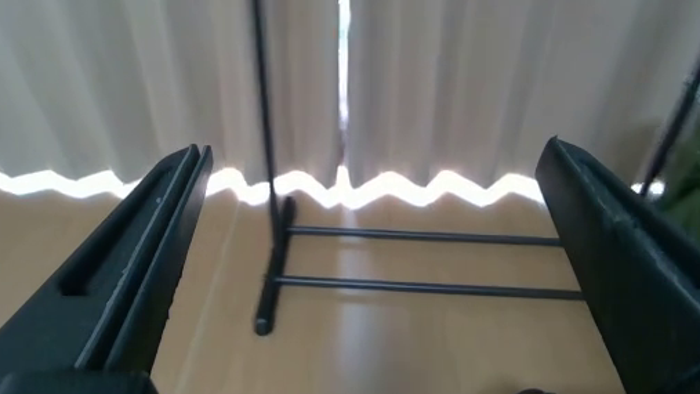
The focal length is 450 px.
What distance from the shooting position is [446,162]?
1206 millimetres

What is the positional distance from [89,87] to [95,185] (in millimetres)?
304

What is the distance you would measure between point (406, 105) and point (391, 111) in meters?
0.041

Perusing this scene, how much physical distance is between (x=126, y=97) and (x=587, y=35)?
1089 mm

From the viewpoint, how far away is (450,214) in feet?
3.889

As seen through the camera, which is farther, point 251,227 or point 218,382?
point 251,227

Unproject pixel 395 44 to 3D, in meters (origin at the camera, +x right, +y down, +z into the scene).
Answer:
(0.103, -0.344, 1.007)

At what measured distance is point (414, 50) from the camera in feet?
3.294

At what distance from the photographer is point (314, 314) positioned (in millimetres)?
942

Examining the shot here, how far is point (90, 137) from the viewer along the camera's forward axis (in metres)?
1.162

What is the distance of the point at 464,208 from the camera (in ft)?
3.954

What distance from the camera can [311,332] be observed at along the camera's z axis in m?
0.908

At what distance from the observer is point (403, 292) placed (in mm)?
992

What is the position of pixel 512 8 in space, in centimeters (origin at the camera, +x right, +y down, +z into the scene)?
(34.5, -39.8, 94.2)

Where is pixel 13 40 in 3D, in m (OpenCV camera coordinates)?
(-0.774, -0.359, 1.000)

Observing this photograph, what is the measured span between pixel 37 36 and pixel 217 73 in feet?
1.331

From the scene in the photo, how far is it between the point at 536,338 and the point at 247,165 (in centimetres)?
79.0

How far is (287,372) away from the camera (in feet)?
2.763

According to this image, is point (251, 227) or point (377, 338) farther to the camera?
point (251, 227)

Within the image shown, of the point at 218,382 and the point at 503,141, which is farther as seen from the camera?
the point at 503,141

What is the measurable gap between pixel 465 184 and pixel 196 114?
2.392 feet

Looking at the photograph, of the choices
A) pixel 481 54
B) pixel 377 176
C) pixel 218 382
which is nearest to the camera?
pixel 218 382

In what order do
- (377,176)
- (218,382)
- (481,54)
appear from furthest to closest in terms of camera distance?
(377,176) > (481,54) > (218,382)
